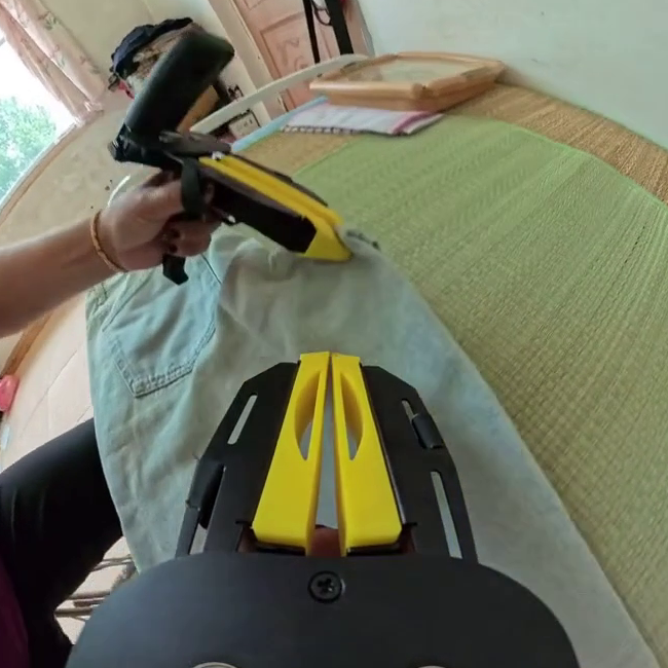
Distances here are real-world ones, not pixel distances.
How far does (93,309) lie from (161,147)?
0.35 metres

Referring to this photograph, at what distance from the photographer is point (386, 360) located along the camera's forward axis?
0.751 ft

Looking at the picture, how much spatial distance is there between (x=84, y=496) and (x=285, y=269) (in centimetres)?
38.8

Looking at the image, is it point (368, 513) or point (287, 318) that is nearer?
point (368, 513)

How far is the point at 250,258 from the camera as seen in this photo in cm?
31.7

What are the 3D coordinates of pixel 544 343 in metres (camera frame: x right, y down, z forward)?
(0.184, 0.004, 0.214)

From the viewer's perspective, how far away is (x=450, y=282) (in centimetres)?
27.2

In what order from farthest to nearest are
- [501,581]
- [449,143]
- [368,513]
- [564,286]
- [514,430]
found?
[449,143]
[564,286]
[514,430]
[368,513]
[501,581]

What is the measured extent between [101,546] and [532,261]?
65.6 cm

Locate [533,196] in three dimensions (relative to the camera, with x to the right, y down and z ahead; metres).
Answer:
(0.257, -0.184, 0.302)

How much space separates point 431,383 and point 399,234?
0.20 metres

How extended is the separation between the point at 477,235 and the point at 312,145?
1.374ft

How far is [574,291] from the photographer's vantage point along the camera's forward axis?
0.23 m

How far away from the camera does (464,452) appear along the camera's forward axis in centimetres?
17.4

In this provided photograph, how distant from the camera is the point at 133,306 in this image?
358 millimetres

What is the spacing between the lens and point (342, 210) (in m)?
0.38

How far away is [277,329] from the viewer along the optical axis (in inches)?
10.68

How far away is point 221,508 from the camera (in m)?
0.06

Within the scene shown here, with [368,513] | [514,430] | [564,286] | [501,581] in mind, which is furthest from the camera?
[564,286]

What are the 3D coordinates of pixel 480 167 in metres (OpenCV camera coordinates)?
(0.214, -0.250, 0.359)

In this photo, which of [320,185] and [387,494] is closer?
[387,494]

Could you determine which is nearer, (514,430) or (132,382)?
(514,430)

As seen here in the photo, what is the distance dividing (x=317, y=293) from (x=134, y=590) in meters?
0.27
